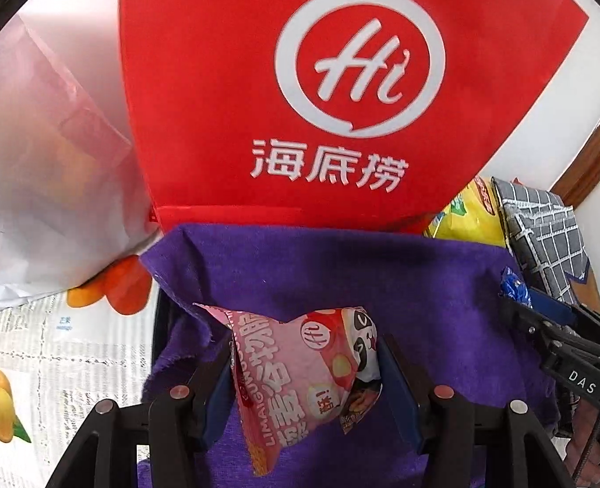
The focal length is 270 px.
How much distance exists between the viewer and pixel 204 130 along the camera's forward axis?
126 mm

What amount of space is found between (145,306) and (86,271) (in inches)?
2.24

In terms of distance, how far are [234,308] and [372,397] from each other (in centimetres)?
11.5

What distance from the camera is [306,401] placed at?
84mm

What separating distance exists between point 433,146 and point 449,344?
0.159m

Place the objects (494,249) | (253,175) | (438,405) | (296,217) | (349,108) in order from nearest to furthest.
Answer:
(438,405), (349,108), (253,175), (296,217), (494,249)

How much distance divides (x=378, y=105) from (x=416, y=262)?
0.478ft

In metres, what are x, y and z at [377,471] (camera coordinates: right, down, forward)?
(0.051, 0.149, 0.127)

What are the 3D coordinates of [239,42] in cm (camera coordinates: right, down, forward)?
(-2.6, -8.7, 9.1)

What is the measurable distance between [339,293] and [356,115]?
0.128 metres

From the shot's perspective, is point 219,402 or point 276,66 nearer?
point 219,402

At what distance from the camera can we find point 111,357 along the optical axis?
0.468 ft

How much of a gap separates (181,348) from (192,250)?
6.8 cm

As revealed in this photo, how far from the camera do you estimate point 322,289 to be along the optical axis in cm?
20.2

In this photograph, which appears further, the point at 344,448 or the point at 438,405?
the point at 344,448

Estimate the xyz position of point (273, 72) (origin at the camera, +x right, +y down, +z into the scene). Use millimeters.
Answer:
(-13, -79, 106)

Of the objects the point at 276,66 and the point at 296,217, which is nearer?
the point at 276,66

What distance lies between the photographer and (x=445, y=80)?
0.108 m

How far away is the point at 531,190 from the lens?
0.287 meters

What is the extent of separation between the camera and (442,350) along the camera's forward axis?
189mm

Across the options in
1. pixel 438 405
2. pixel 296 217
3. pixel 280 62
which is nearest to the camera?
pixel 438 405

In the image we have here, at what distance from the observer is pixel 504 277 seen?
18.3 centimetres

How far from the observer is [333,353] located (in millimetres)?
92
